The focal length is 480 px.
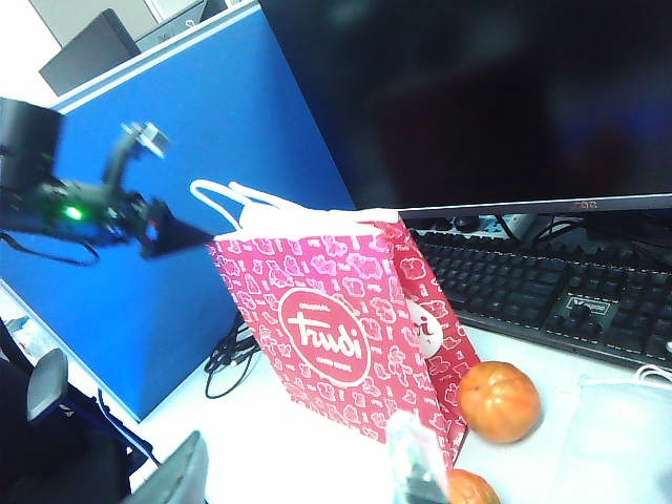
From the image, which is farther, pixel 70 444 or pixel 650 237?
pixel 70 444

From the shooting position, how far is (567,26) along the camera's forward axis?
403mm

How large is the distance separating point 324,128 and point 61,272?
417 mm

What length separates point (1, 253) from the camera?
2.031ft

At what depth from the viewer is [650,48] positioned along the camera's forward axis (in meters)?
0.381

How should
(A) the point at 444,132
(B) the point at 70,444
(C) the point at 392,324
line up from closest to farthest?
(C) the point at 392,324 < (A) the point at 444,132 < (B) the point at 70,444

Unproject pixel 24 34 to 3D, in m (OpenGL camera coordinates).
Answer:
(-1.514, 1.033, -2.270)

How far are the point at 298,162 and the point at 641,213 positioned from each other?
1.882 ft

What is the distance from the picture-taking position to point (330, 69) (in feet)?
1.858

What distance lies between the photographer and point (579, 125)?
45.1 cm

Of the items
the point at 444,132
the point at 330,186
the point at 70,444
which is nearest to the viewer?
the point at 444,132

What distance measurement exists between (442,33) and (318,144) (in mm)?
506

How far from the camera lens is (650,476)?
1.298ft

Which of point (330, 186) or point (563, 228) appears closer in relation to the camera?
point (563, 228)

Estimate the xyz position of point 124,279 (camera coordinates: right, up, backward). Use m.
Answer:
(-0.329, -0.044, -0.726)

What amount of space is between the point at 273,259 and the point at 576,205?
321 millimetres

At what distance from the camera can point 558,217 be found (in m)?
0.694

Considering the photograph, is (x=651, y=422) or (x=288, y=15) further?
(x=288, y=15)

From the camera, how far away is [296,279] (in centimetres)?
47.5

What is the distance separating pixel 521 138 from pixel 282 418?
0.453 m

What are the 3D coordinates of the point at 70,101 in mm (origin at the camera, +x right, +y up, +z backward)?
(-368, 202, -651)

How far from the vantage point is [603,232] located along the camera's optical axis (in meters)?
0.613

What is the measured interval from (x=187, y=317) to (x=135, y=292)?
9.8 centimetres
